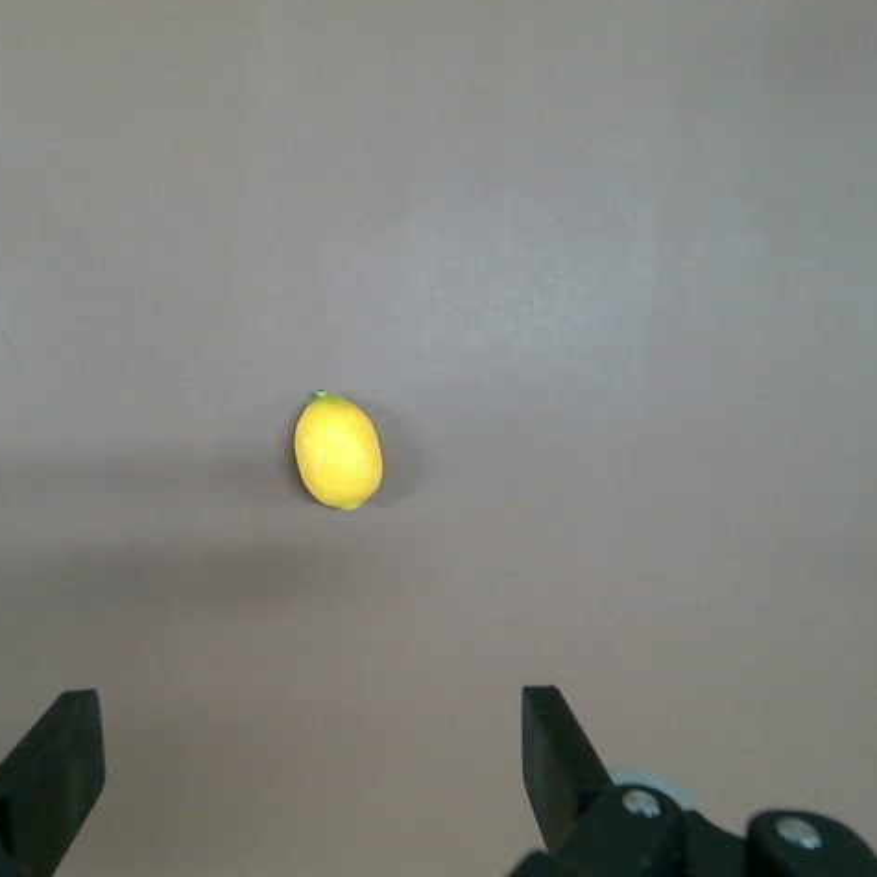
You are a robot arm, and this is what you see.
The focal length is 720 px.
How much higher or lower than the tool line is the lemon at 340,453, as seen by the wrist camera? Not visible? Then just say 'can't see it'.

up 0.5 cm

